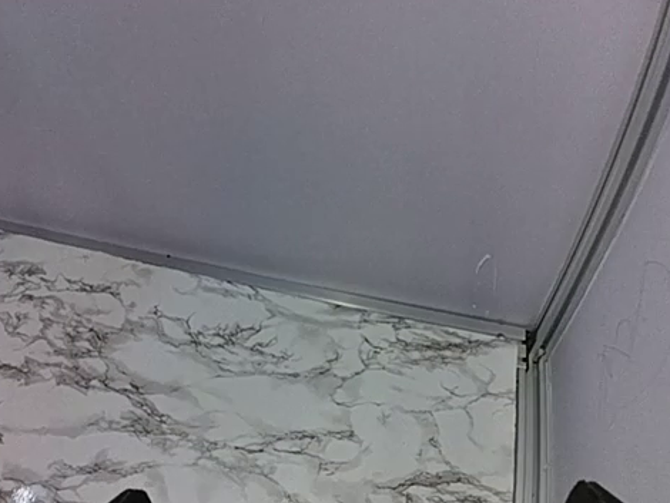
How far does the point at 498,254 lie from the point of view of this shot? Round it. 55 centimetres
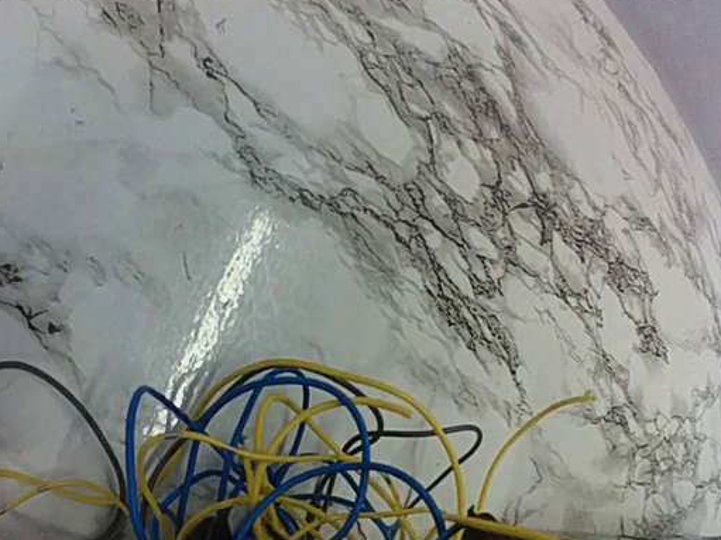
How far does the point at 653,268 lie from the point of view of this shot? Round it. 33 centimetres
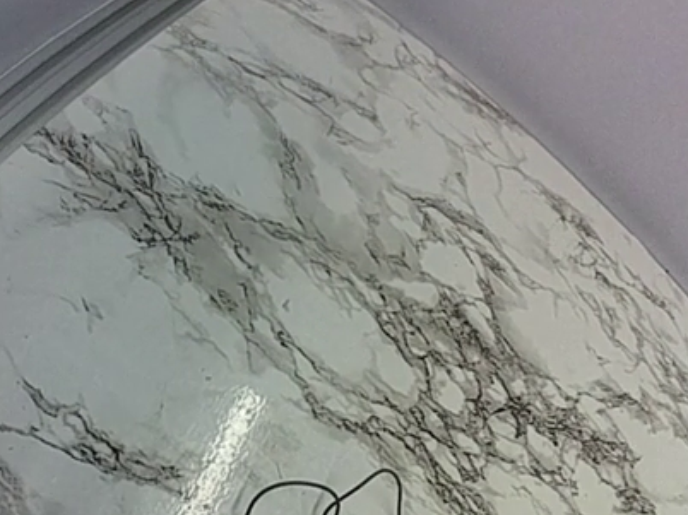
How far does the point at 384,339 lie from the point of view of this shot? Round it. 35 centimetres
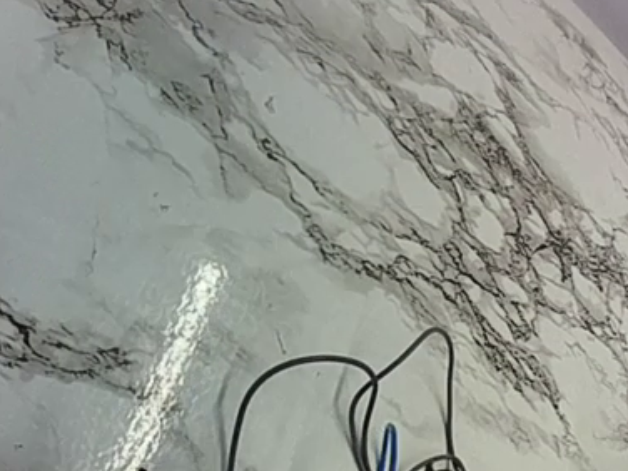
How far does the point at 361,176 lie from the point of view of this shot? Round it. 23 centimetres
